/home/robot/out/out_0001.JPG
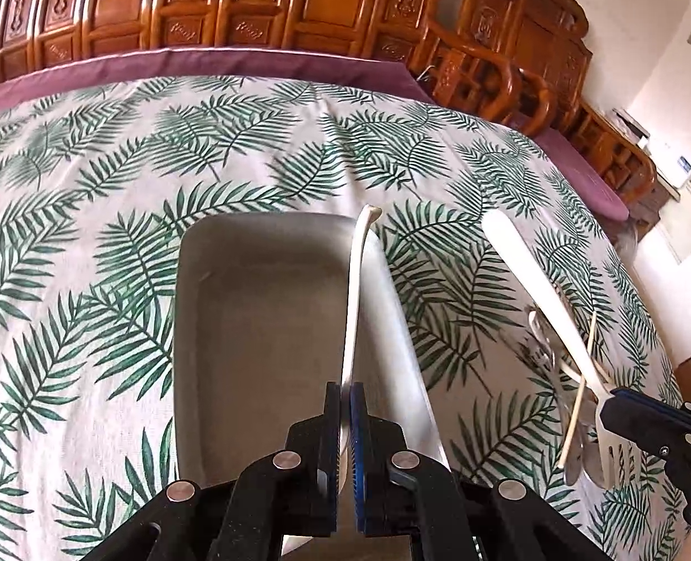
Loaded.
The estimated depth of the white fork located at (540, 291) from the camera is 12.4 centimeters.
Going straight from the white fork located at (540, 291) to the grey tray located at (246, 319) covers 17.3 centimeters.
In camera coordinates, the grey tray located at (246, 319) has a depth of 21.6 centimeters.
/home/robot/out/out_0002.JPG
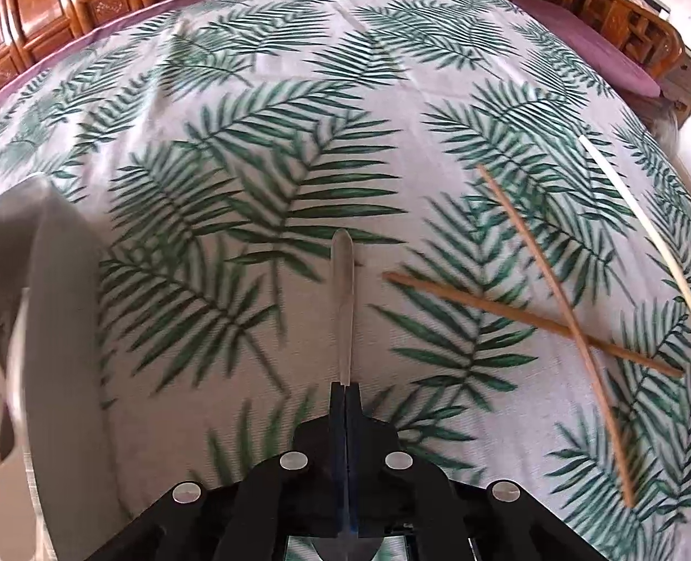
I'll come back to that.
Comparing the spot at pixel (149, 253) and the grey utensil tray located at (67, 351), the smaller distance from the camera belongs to the grey utensil tray located at (67, 351).
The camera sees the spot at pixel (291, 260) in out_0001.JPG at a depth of 23.8 centimeters.
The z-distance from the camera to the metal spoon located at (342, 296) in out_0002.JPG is 14.7 centimeters.
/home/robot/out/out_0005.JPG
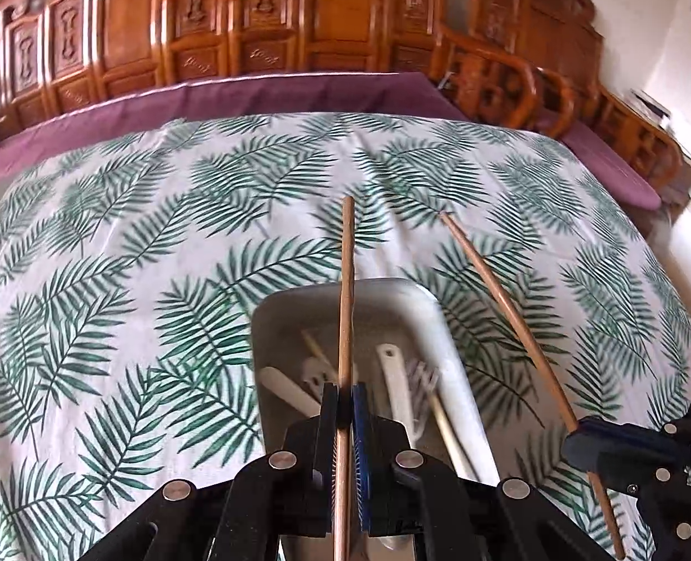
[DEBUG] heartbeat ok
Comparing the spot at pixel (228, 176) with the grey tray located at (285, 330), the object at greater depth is the spot at pixel (228, 176).
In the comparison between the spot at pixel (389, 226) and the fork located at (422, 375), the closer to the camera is the fork located at (422, 375).
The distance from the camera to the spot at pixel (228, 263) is 29.1 centimeters.
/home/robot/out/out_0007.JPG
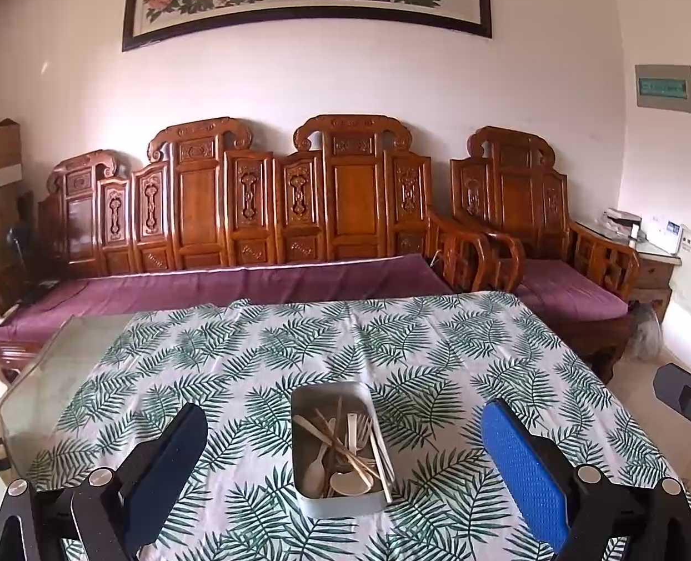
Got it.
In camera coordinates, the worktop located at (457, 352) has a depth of 67.0 centimeters.
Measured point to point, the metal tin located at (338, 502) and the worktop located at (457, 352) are 43.0 centimeters apart.
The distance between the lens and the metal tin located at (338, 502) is 33.0 centimeters.
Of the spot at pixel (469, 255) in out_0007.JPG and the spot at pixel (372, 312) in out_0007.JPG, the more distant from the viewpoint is the spot at pixel (469, 255) in out_0007.JPG.
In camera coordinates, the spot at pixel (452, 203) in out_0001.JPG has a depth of 36.4 centimeters.
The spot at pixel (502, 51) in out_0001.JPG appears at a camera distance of 99.7 centimeters.
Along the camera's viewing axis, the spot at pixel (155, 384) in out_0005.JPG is 21.5 centimeters out.
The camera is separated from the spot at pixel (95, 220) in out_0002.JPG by 16.3 centimeters.
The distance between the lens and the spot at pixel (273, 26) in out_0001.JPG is 84.6 centimeters.
